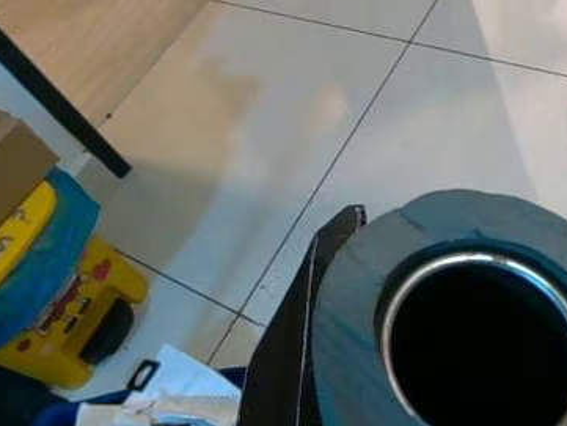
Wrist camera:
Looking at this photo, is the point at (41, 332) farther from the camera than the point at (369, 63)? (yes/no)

No

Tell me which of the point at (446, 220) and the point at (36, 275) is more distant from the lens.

The point at (36, 275)

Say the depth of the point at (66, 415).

87.5 centimeters

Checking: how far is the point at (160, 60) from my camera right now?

134.4 centimeters

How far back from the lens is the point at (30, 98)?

101.0 centimeters

